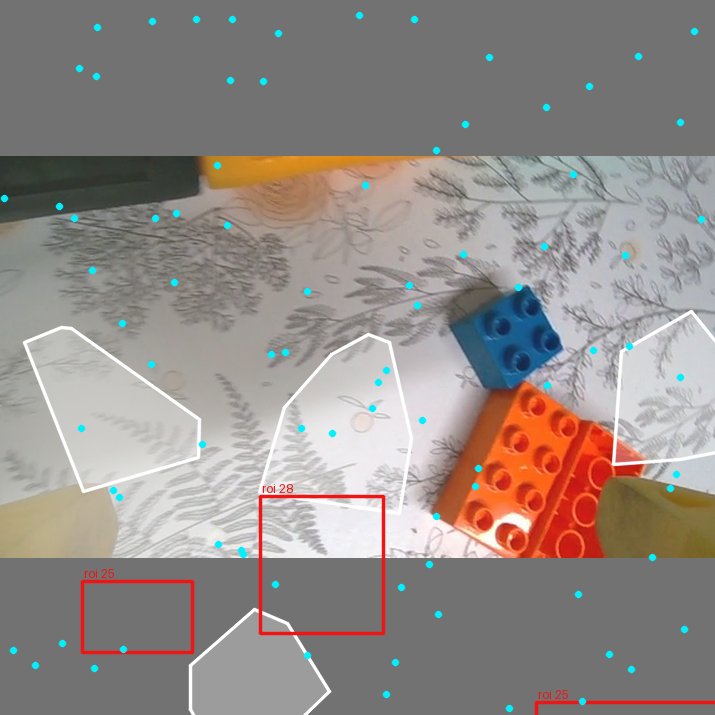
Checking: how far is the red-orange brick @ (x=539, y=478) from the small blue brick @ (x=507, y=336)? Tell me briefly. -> About 5.8 centimetres, straight-line.
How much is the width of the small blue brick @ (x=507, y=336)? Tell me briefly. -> It's about 3.6 centimetres across.
